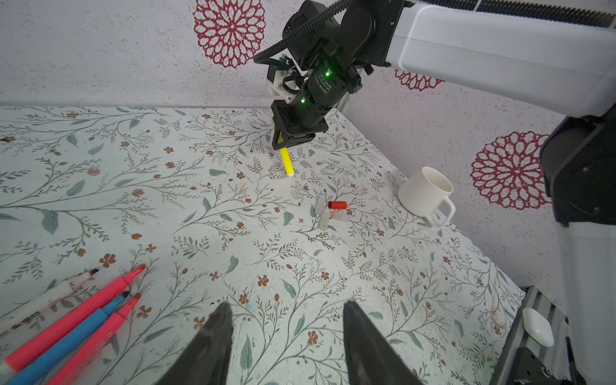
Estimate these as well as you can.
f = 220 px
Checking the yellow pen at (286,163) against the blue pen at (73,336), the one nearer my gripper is the blue pen.
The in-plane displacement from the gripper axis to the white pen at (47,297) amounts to 247 mm left and 103 mm down.
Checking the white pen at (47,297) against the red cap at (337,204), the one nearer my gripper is the white pen.
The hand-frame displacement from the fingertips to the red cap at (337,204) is 104 mm right, 142 mm down and 331 mm forward.
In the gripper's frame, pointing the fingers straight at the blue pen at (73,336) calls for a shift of 209 mm left and 126 mm down.
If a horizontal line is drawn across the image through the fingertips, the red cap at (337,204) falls above it.
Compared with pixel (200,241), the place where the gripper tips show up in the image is lower.
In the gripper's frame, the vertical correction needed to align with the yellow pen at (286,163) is 73 mm down.
